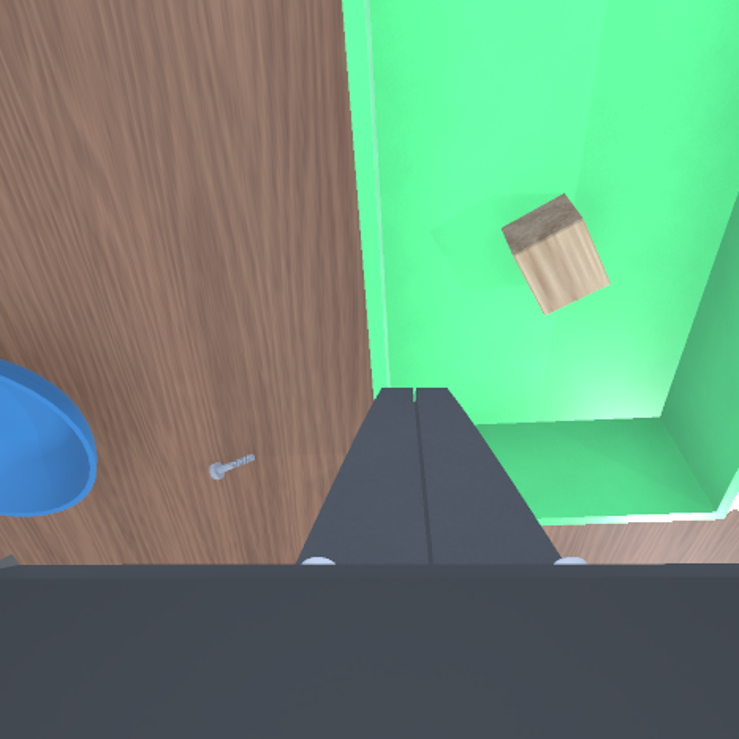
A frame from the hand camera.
- How far away from the viewer does the bolt at (222, 469) sit?
- about 0.316m
- How far from the camera would you say the block at (556, 253) is?
- about 0.206m
- What's the 3D distance the bolt at (222, 469) to the bin at (655, 163)?
- about 0.260m
- What is the true 3D distance from the block at (556, 253) to the spot at pixel (575, 111)?
- about 0.052m
